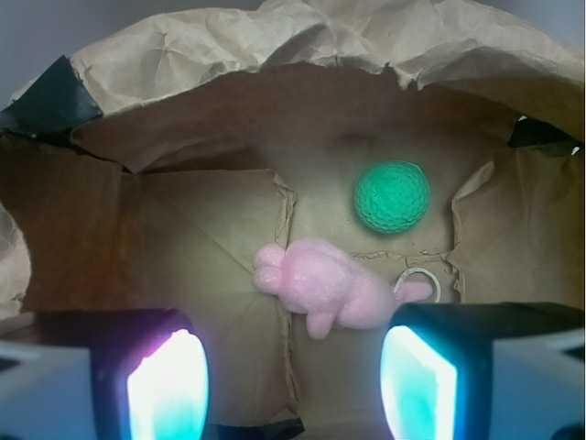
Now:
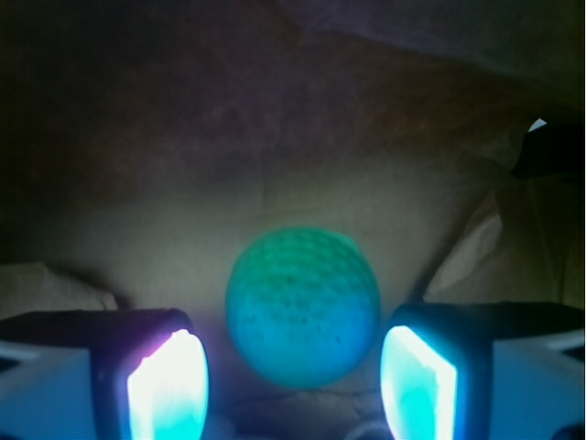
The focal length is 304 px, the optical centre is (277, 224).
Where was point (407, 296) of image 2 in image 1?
[439, 209]
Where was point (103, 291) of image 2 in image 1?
[266, 200]
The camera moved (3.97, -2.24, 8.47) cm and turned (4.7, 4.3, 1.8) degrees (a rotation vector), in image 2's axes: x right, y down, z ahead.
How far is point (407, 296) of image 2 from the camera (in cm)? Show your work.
Same point in image 1: (439, 209)
Lens distortion: small
With the camera's turn undone = (439, 209) rotated by (-4.7, -4.3, -1.8) degrees = (410, 230)
Parallax in y = 230 − 296 = -66 px
Pixels from centre = 230 − 224 = 6 px
Depth = (focal length × move down − pixels from centre × move ahead) / parallax = (304 × (-2.24) − 6 × 8.47) / (-66) = (-680.96 − 50.82) / (-66) = -731.78 / (-66) = 11.1 cm
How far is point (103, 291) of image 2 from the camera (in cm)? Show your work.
Same point in image 1: (266, 200)
Lens distortion: too large to triangulate
Depth by eye ≈ 10.3 cm
